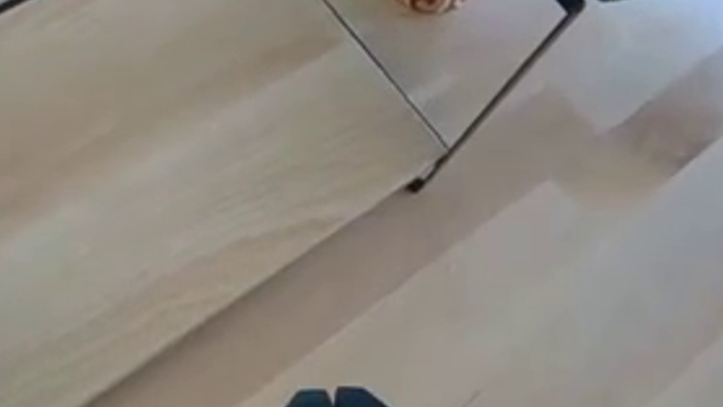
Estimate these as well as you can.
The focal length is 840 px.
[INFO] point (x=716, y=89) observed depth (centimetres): 62.4
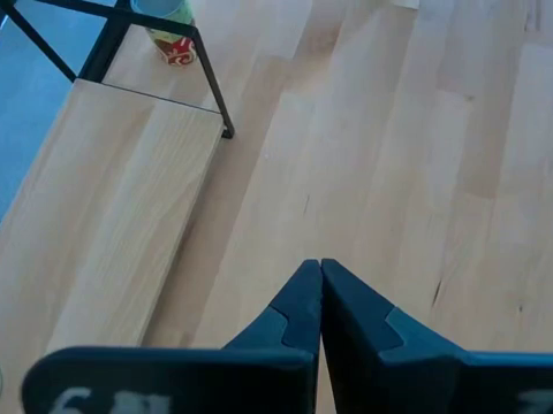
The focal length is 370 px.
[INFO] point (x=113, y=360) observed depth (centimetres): 3.5
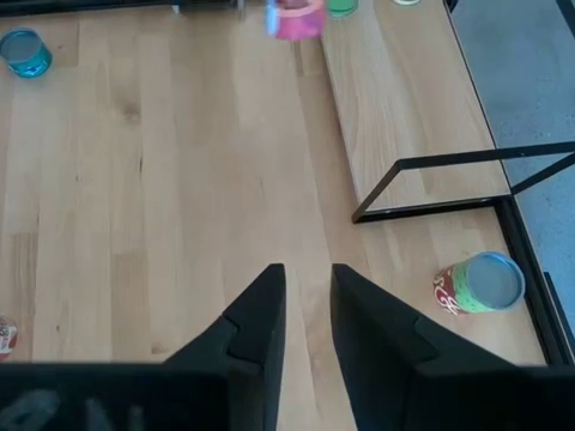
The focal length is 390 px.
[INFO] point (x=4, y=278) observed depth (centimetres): 47.0
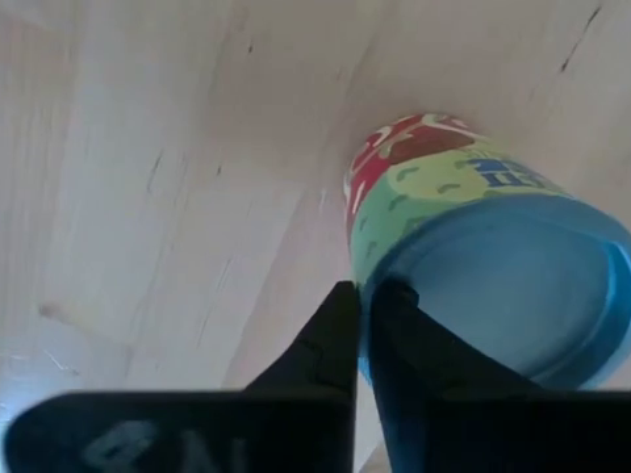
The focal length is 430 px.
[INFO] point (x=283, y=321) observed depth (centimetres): 19.7
